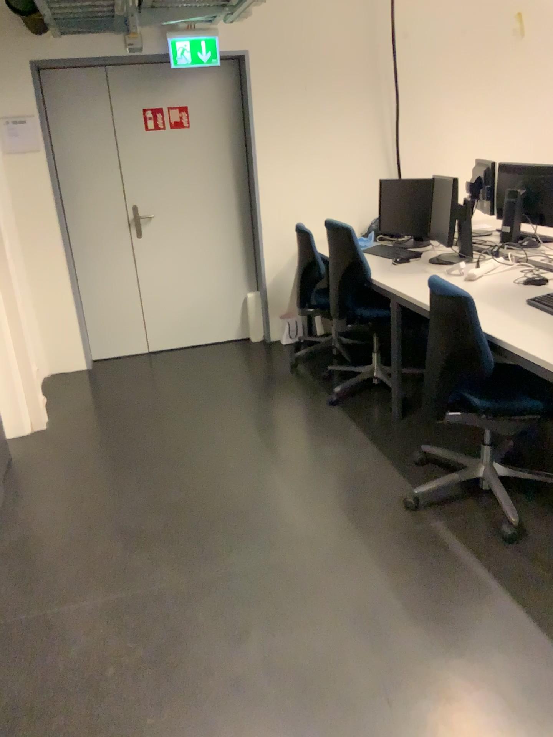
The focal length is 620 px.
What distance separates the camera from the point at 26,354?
340 centimetres

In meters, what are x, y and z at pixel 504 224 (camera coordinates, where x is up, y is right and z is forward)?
(0.82, 1.38, 3.73)

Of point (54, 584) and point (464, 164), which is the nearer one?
point (54, 584)

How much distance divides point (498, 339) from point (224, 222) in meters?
2.77

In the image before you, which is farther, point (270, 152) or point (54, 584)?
point (270, 152)

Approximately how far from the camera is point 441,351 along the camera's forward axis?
2.31m

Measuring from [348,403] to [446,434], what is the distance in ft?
2.16

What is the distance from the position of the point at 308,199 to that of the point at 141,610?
3.20 meters

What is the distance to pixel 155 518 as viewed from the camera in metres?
2.62

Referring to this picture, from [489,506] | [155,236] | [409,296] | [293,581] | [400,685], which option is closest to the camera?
[400,685]

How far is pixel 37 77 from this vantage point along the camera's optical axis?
3.90m

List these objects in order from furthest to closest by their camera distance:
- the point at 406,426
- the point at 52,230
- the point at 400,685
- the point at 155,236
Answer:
the point at 155,236 > the point at 52,230 > the point at 406,426 > the point at 400,685

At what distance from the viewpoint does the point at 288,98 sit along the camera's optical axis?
4238mm

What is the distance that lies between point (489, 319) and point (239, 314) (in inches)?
103

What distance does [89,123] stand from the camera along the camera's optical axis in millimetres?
4141

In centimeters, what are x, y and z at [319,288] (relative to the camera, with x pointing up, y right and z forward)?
(50, 30, 421)

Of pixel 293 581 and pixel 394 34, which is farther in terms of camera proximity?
pixel 394 34

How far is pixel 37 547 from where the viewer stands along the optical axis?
2.48 meters

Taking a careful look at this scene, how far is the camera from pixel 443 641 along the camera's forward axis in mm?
1883

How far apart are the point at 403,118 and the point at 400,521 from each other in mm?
3152

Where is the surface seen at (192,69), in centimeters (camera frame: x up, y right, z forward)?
(196, -55, 414)

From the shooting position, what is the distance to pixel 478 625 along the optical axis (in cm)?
194

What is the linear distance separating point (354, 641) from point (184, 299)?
3.23 m
